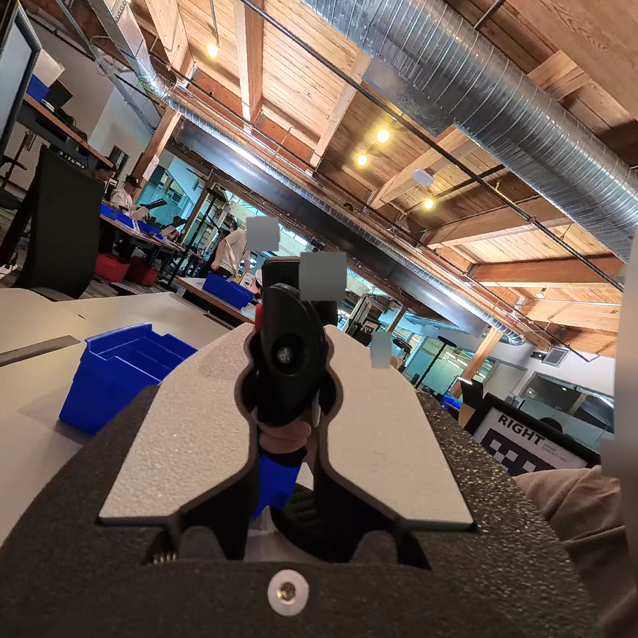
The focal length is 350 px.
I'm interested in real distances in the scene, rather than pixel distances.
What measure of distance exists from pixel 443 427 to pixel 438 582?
0.039 m

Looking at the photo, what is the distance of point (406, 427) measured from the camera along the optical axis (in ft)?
0.271

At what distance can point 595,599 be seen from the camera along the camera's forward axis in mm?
321

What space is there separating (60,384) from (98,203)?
127.4 cm

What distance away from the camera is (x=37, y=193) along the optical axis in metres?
1.032

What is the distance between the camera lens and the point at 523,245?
5268mm

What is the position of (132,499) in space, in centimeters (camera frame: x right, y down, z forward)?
(-3.5, 3.4, 5.9)

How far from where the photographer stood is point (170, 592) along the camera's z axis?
0.143 feet

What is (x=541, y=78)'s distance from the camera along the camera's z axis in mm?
2780

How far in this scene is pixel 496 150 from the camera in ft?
8.640

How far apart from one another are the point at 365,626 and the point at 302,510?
472 millimetres

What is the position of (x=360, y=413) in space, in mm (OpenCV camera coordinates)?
(10, 24, 85)

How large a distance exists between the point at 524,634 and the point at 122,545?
0.061m

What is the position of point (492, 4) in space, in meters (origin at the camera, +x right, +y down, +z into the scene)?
(1.188, -2.167, 2.777)

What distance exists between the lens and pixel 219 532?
0.217 feet

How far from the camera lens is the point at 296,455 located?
29.3cm

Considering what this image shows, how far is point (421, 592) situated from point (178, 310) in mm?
1534
